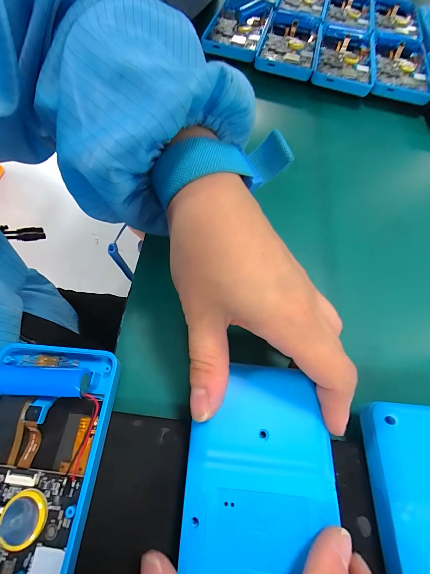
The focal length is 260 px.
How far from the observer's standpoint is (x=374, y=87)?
0.988 ft

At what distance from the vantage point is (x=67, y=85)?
11.9 centimetres

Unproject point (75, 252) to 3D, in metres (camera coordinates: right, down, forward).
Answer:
(-0.568, -0.140, 1.036)

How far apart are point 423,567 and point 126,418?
5.94 inches

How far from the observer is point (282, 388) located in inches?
5.67

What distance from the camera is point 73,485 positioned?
0.12 meters

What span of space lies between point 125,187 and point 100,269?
1.05m

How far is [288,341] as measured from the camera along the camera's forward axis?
4.55 inches

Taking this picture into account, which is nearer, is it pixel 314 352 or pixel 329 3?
pixel 314 352

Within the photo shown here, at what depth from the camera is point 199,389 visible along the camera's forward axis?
13.2 centimetres

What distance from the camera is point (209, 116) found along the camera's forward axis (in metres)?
0.12

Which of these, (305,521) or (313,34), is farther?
(313,34)

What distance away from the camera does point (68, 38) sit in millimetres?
118

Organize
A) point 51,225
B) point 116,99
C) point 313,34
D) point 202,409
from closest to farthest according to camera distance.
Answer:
1. point 116,99
2. point 202,409
3. point 313,34
4. point 51,225

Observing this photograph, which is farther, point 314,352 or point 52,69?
point 52,69

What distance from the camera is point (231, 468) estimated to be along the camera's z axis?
132 millimetres

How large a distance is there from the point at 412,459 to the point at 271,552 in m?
0.08

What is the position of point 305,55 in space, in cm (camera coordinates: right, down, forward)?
(11.0, -28.5, 32.1)

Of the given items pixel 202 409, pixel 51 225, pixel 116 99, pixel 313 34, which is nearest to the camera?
pixel 116 99

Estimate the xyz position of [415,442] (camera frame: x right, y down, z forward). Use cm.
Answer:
(10.2, 7.9, 14.5)

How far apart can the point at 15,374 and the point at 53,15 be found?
0.20m

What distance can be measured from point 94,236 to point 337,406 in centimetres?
106.2

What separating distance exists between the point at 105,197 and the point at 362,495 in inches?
7.84
